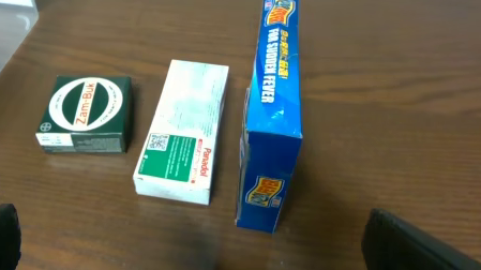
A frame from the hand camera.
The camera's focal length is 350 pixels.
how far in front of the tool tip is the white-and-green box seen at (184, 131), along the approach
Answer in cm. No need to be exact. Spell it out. fifteen centimetres
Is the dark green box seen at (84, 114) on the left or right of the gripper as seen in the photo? left
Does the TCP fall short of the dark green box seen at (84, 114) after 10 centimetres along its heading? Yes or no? yes
